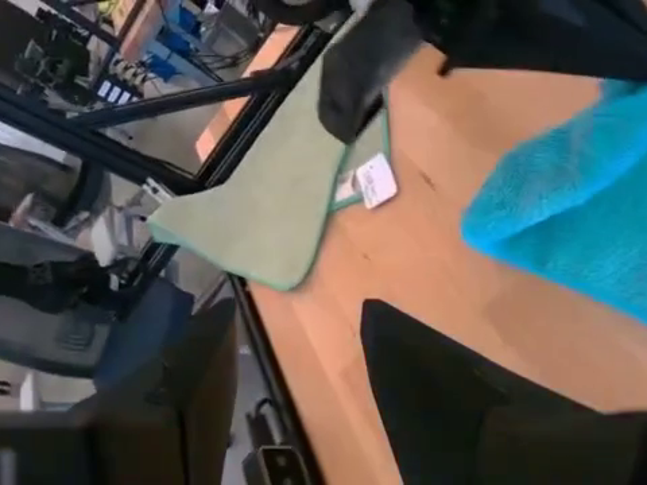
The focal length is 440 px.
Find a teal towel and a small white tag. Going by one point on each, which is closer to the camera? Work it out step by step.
Teal towel: at (627, 152), depth ≈ 18.6 cm
Small white tag: at (375, 181), depth ≈ 43.6 cm
Depths: 18.6 < 43.6
Closer to the camera: teal towel
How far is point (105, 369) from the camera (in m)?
1.740
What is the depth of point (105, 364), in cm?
176.2
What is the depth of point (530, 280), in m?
0.300
